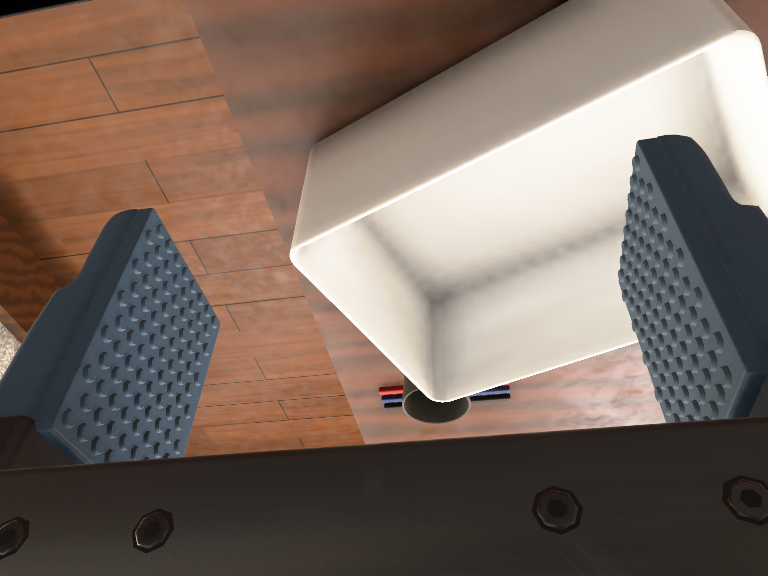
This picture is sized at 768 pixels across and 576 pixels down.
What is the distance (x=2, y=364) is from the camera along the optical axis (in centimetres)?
146.1

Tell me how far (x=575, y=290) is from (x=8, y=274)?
1419 millimetres

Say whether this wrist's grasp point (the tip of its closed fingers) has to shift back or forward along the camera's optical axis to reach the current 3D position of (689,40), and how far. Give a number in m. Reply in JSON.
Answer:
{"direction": "forward", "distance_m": 0.182}

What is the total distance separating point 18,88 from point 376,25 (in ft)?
4.022

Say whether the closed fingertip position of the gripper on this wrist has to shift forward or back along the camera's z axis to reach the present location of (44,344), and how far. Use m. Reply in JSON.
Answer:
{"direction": "back", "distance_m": 0.031}

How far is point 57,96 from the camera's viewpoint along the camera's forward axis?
133.8 cm

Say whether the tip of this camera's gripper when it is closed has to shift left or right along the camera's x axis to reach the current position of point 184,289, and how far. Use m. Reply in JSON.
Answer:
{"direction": "left", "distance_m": 0.047}

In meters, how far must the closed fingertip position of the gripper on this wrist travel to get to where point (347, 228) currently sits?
0.385

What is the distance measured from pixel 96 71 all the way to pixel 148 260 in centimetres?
138.3

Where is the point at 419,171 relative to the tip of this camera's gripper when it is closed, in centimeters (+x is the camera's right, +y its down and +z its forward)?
(2.0, -6.4, 24.9)

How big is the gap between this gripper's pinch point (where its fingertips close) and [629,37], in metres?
0.286

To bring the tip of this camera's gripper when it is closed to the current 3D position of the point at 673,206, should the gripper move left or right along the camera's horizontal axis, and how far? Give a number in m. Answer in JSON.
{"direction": "right", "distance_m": 0.043}

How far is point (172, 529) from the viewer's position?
6.6 centimetres

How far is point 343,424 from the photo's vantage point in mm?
2288

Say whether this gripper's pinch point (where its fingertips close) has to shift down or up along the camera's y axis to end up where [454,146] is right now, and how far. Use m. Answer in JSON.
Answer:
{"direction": "up", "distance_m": 0.079}

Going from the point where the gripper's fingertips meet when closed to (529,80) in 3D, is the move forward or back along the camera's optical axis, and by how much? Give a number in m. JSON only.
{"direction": "forward", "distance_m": 0.244}

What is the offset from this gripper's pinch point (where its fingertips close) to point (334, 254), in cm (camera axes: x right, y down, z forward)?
(-4.2, -1.7, 34.4)

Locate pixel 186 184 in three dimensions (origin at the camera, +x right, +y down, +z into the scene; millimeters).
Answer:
(-491, -257, 1501)

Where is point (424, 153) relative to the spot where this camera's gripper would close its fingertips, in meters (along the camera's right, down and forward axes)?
(0.024, -0.078, 0.259)

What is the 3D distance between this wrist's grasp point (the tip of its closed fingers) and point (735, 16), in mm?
286
